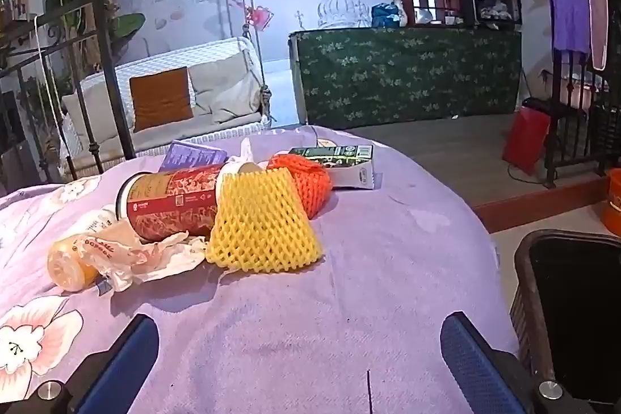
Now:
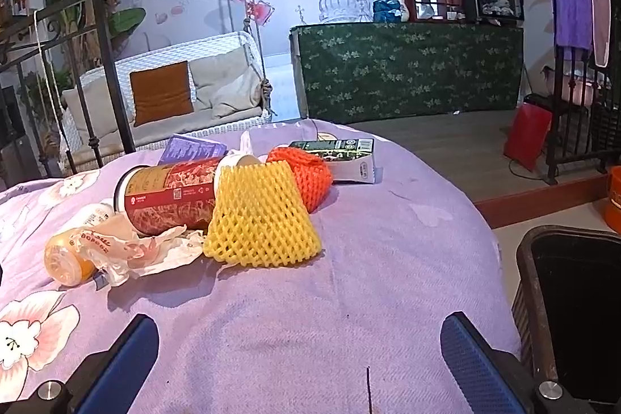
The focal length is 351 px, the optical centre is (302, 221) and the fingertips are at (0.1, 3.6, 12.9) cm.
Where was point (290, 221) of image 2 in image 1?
[291, 227]
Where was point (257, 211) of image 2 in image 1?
[258, 218]
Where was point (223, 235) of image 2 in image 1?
[225, 242]
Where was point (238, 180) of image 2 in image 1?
[239, 187]
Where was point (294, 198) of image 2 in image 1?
[295, 204]
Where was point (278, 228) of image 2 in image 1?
[279, 235]
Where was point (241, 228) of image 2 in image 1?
[243, 234]
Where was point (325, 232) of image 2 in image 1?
[325, 238]
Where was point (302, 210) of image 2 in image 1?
[302, 217]
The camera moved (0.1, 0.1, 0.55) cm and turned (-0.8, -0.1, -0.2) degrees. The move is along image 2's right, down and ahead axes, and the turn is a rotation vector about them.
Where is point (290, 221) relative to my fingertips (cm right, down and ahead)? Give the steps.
Match in image 1: (291, 227)
Lens distortion: small
Without the rotation = (291, 227) rotated by (0.8, 0.1, 0.2) degrees = (292, 222)
Disparity in x = 292 − 290 = 2 px, too small to triangulate
Estimated depth ≈ 29.9 cm
Right of the camera = (x − centre x) × depth / focal length = (290 − 302) × 29.9 / 351 = -1.0 cm
Down from the camera = (y − centre y) × depth / focal length = (221 − 221) × 29.9 / 351 = 0.0 cm
Offset = (right, down, depth) − fingertips = (-1.0, 0.0, 29.9) − (0.1, 3.6, 12.9) = (-1.1, -3.6, 17.0) cm
Would the fingertips close on that exact spot? no
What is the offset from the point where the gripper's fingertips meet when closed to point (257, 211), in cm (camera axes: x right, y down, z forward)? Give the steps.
Match in image 1: (258, 218)
Lens distortion: small
Without the rotation = (258, 218) rotated by (0.8, 0.1, 0.2) degrees = (259, 213)
Disparity in x = 259 − 257 = 2 px, too small to triangulate
Estimated depth ≈ 29.5 cm
Right of the camera = (x − centre x) × depth / focal length = (257 − 302) × 29.5 / 351 = -3.8 cm
Down from the camera = (y − centre y) × depth / focal length = (211 − 221) × 29.5 / 351 = -0.8 cm
Offset = (right, down, depth) − fingertips = (-3.8, -0.8, 29.5) − (0.1, 3.6, 12.9) = (-3.9, -4.4, 16.6) cm
Would the fingertips close on that exact spot? no
